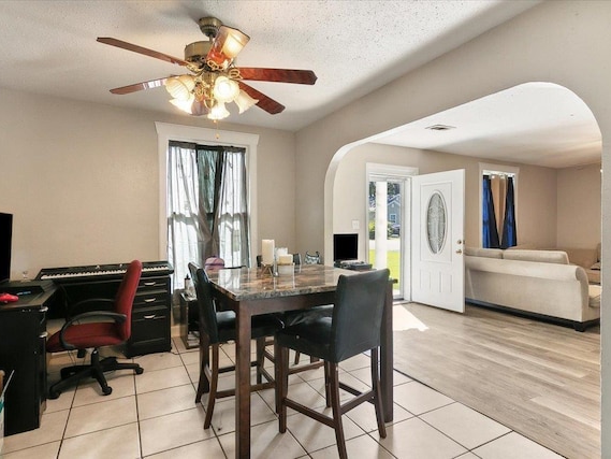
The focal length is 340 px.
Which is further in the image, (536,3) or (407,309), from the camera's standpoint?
(407,309)

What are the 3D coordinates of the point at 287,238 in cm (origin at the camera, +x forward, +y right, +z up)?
(490, -26, -12)

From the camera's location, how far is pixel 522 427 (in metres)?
2.23

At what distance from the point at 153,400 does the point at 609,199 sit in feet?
10.4

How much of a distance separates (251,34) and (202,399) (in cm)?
269

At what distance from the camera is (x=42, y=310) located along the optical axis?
2387 mm

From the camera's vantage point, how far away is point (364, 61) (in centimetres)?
276

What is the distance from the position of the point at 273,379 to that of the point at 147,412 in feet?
3.03

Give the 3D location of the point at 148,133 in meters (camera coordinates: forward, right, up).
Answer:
(4.04, -1.84, 1.12)

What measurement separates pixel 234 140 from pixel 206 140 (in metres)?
0.36

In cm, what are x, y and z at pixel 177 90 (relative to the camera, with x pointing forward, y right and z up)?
(211, -78, 85)

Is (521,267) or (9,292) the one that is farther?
(521,267)

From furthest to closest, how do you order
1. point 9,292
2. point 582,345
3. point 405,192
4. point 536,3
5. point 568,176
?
point 568,176, point 405,192, point 582,345, point 9,292, point 536,3

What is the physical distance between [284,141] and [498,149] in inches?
146

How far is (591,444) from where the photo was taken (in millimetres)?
2055

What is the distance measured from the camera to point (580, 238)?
7260 mm

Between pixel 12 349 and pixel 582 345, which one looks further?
pixel 582 345

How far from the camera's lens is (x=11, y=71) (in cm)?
298

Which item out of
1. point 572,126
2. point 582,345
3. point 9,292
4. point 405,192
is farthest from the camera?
point 405,192

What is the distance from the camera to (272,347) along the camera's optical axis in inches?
155

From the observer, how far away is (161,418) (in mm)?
2373

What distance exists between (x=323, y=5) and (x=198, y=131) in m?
2.64

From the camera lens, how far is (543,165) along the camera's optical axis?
722cm
